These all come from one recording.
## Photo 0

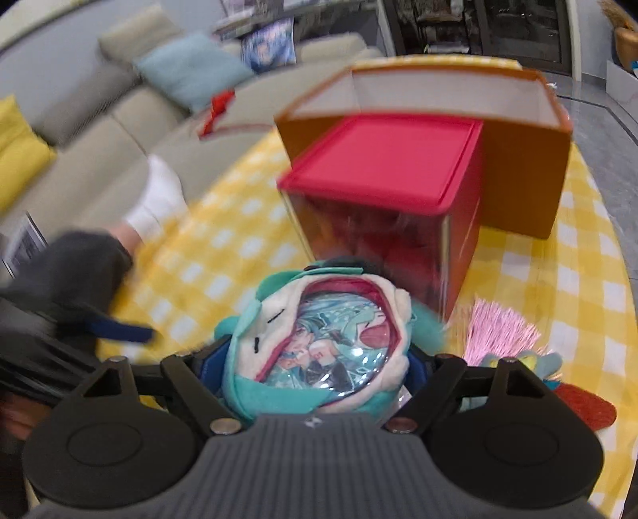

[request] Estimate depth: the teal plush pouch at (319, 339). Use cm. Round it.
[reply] 12 cm.
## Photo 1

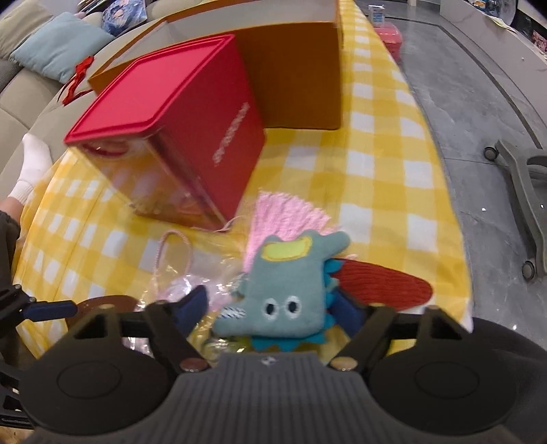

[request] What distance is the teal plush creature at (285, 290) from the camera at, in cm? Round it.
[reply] I'd estimate 14 cm.
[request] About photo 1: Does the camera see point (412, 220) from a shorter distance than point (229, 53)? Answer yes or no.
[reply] No.
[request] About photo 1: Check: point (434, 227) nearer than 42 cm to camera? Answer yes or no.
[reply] Yes.
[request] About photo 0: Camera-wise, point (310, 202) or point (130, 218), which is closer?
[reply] It's point (310, 202).
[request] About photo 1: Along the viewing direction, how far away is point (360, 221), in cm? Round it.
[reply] I'd say 19 cm.
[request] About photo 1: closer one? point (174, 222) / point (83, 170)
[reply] Point (174, 222).
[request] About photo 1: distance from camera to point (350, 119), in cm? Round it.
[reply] It's about 24 cm away.
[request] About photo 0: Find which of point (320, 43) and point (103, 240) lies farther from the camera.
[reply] Point (320, 43) is the more distant one.
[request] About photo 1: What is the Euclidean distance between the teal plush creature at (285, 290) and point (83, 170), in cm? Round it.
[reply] ~36 cm
